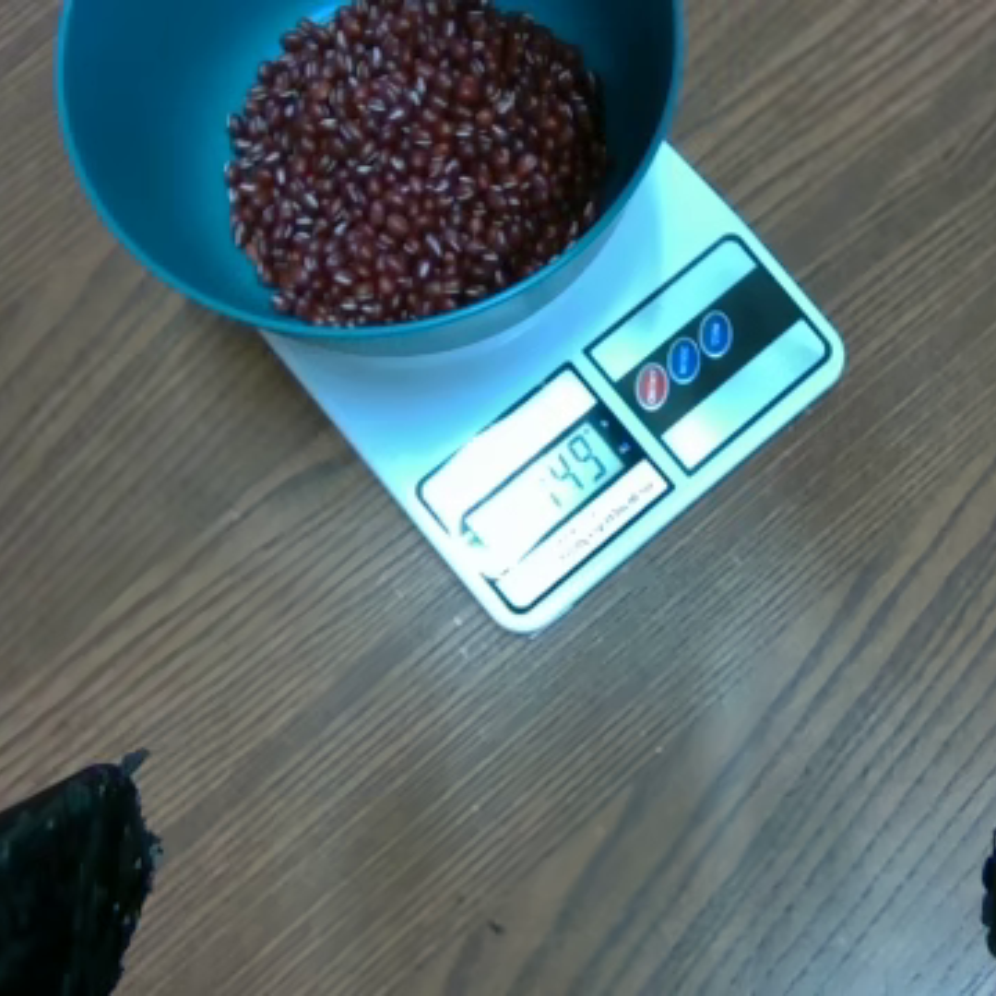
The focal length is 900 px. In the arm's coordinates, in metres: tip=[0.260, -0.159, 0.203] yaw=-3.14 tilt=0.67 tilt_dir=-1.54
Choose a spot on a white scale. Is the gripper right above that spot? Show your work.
White scale: pixel (543, 438)
Spot straight below the gripper: (595, 734)
Gap right in the picture ~ -0.018 m
Gap up in the picture ~ 0.096 m
Picture right, in the arm's axes = (cos(yaw), sin(yaw)) = (cos(-3.14), sin(-3.14)) = (-1.000, -0.002)
Picture up, in the arm's axes = (-sin(yaw), cos(yaw)) = (0.002, -1.000)
Move = gap right * picture right + gap up * picture up = -0.018 * (-1.000, -0.002) + 0.096 * (0.002, -1.000) = (0.018, -0.096) m
Target = tip + move = (0.260, -0.159) + (0.018, -0.096) = (0.278, -0.255) m
Length of the move = sqrt(0.018**2 + (-0.096)**2) = 0.098 m
Lined up (within 0.02 m)? 0.098 >= 0.02, so no
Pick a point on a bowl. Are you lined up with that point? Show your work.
Bowl: pixel (156, 56)
Spot straight below the gripper: (595, 734)
Gap right in the picture ~ -0.132 m
Gap up in the picture ~ 0.197 m
Picture right, in the arm's axes = (cos(yaw), sin(yaw)) = (cos(-3.14), sin(-3.14)) = (-1.000, -0.002)
Picture up, in the arm's axes = (-sin(yaw), cos(yaw)) = (0.002, -1.000)
Move = gap right * picture right + gap up * picture up = -0.132 * (-1.000, -0.002) + 0.197 * (0.002, -1.000) = (0.132, -0.197) m
Target = tip + move = (0.260, -0.159) + (0.132, -0.197) = (0.392, -0.356) m
Length of the move = sqrt(0.132**2 + (-0.197)**2) = 0.237 m
Lined up (within 0.02 m)? 0.237 >= 0.02, so no
